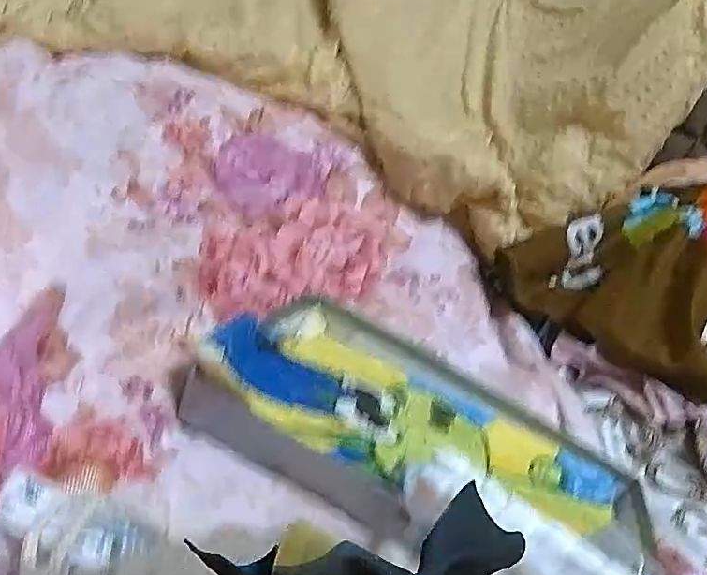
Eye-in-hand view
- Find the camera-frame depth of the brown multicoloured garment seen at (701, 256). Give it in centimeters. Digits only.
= 75.1
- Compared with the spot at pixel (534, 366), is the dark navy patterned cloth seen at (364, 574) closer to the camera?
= yes
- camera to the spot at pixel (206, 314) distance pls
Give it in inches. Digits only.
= 23.2
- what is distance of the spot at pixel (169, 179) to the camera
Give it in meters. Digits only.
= 0.669
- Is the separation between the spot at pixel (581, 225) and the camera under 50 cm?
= no
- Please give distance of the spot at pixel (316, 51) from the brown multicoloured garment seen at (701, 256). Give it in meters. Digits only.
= 0.528
